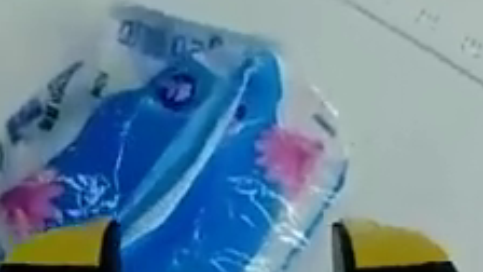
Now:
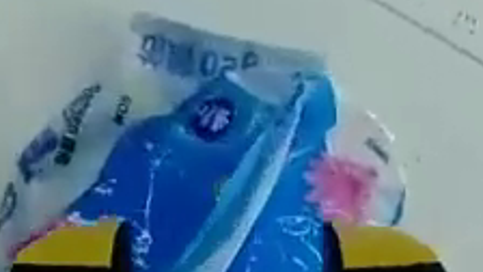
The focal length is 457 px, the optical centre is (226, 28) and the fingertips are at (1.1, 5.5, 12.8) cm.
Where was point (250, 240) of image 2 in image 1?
[198, 189]
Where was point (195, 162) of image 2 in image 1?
[158, 128]
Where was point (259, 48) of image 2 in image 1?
[224, 34]
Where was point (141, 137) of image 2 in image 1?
[114, 107]
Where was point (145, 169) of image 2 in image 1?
[116, 133]
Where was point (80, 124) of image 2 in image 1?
[63, 95]
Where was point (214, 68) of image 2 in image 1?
[183, 50]
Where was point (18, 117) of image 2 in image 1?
[8, 89]
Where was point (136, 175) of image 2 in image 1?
[108, 139]
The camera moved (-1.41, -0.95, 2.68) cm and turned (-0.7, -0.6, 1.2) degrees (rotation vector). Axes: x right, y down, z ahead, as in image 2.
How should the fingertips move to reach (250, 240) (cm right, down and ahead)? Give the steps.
Match in image 1: (198, 189)
Lens distortion: too large to triangulate
Depth by eye ≈ 14.2 cm
Right of the camera ≈ 0.8 cm
Down from the camera ≈ 7.1 cm
Offset = (right, down, depth) − fingertips = (0.8, 7.1, 14.2) − (1.1, 5.5, 12.8) = (-0.3, 1.6, 1.4) cm
Between the fingers? maybe
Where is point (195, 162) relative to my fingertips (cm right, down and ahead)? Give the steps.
Match in image 1: (158, 128)
Lens distortion: small
Corrected for the turn = (158, 128) rotated by (0.7, 0.6, -1.2) degrees = (165, 123)
Parallax in y = 123 − 162 = -39 px
Pixels from centre = 123 − 28 = 95 px
Depth = (focal length × move down − pixels from centre × move ahead) ÷ parallax = (457 × (-0.95) − 95 × 2.68) ÷ (-39) = (-434.15 − 254.6) ÷ (-39) = -688.75 ÷ (-39) = 17.7 cm
Right of the camera ≈ -1.2 cm
Down from the camera ≈ 5.4 cm
Offset = (right, down, depth) − fingertips = (-1.2, 5.4, 17.7) − (1.1, 5.5, 12.8) = (-2.3, -0.1, 4.9) cm
Between the fingers? no
